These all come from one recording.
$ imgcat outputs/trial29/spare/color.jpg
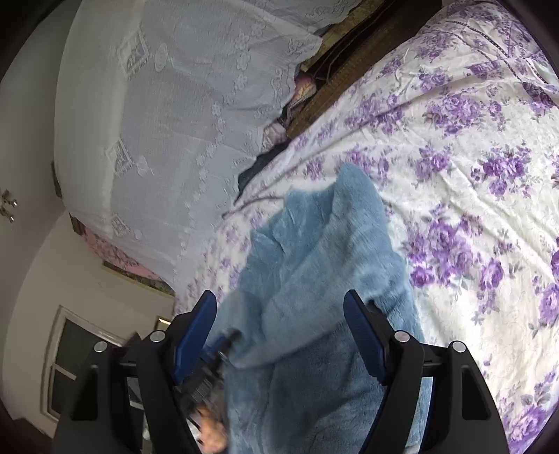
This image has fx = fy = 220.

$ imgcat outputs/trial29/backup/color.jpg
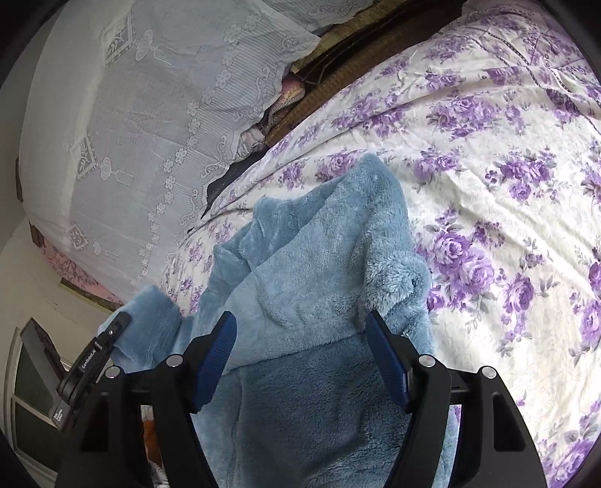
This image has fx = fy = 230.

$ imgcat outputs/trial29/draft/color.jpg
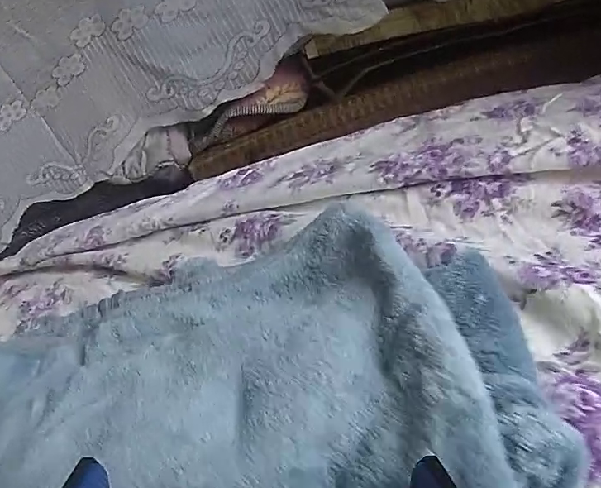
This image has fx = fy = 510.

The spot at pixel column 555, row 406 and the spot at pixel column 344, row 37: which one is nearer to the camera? The spot at pixel column 555, row 406
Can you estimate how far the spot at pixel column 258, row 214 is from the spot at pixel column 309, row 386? 8.6 inches
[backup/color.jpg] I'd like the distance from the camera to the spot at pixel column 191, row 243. 24.7 inches
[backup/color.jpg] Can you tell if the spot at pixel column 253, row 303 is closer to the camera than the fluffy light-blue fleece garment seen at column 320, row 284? No
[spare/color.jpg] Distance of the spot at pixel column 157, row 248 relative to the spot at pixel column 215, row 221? 17.0 inches
